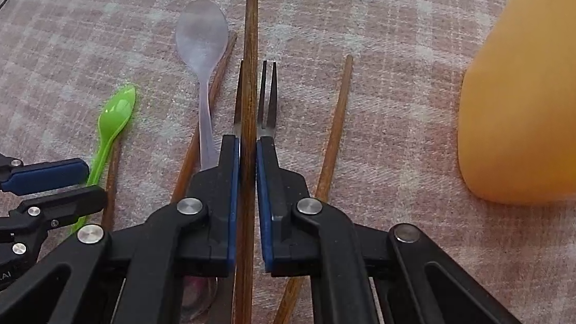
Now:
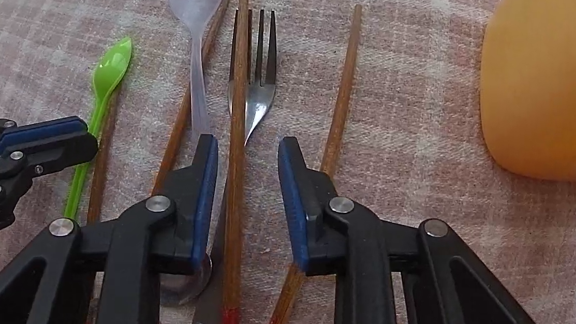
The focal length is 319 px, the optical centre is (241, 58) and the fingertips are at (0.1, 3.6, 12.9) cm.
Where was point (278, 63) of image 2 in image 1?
[277, 108]
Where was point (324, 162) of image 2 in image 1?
[317, 194]
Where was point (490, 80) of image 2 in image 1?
[467, 120]
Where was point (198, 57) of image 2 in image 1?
[205, 100]
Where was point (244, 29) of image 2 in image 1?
[251, 68]
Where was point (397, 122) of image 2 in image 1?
[382, 159]
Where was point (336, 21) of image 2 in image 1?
[329, 70]
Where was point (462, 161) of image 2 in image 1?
[441, 192]
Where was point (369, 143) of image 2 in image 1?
[358, 178]
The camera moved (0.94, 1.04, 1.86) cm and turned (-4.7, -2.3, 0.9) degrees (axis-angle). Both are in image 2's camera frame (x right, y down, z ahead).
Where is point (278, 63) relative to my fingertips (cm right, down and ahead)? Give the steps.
In image 1: (277, 108)
Lens distortion: small
With the camera's turn undone = (277, 108) rotated by (4.7, 2.3, -0.9) degrees = (290, 81)
Shift in y = 81 - 63 = 18 px
Pixels from centre = 81 - 58 = 23 px
Depth = (focal length × move down - pixels from centre × move ahead) / shift = (319 × 1.04 - 23 × 1.86) / 18 = (331.76 - 42.78) / 18 = 288.98 / 18 = 16.1 cm
Right of the camera = (x - centre x) × depth / focal length = (278 - 241) × 16.1 / 319 = 1.9 cm
Down from the camera = (y - centre y) × depth / focal length = (63 - 58) × 16.1 / 319 = 0.3 cm
Offset = (right, down, depth) - fingertips = (1.9, 0.3, 16.1) - (0.1, 3.6, 12.9) = (1.8, -3.3, 3.2) cm
Would closing now pinch that exact spot? no
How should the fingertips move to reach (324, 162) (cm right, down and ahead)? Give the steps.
In image 1: (317, 194)
Lens distortion: too large to triangulate
Depth ≈ 13.3 cm
Right of the camera ≈ 3.7 cm
Down from the camera ≈ 4.6 cm
Offset = (right, down, depth) - fingertips = (3.7, 4.6, 13.3) - (0.1, 3.6, 12.9) = (3.6, 1.0, 0.4) cm
Would closing now pinch that exact spot? maybe
